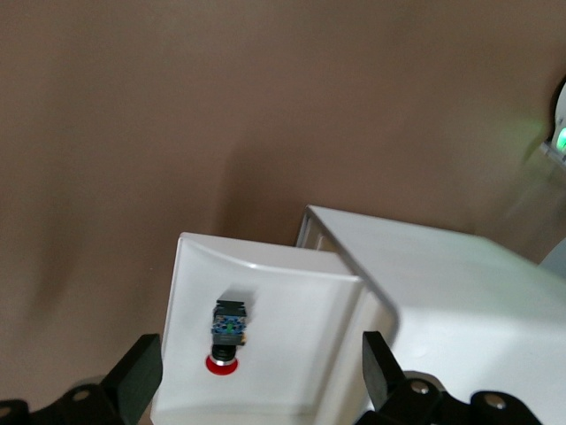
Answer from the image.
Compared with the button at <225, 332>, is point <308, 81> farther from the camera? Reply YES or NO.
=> YES.
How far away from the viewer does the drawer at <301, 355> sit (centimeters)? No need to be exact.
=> 46 cm.
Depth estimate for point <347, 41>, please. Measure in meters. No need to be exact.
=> 0.46 m.
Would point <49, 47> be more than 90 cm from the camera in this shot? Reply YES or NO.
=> NO.
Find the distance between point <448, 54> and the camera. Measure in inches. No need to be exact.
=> 19 in.
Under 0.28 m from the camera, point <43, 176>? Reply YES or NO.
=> NO.
